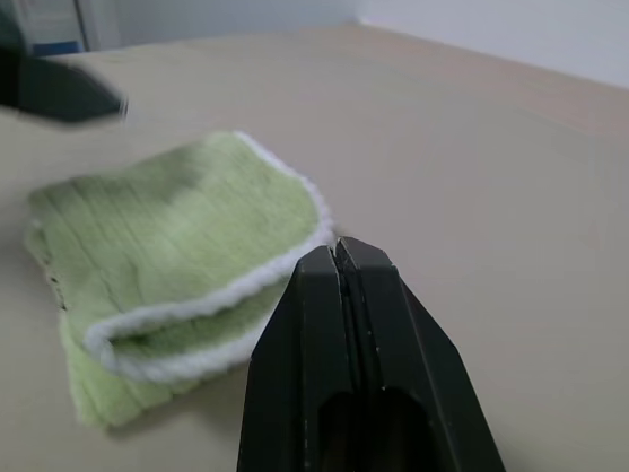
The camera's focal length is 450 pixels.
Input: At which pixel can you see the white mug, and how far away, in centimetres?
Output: I'd need a view that shows the white mug, and this one doesn't.
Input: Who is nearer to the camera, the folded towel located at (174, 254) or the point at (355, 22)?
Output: the folded towel located at (174, 254)
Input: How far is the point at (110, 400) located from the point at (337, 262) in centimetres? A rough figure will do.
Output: 12cm
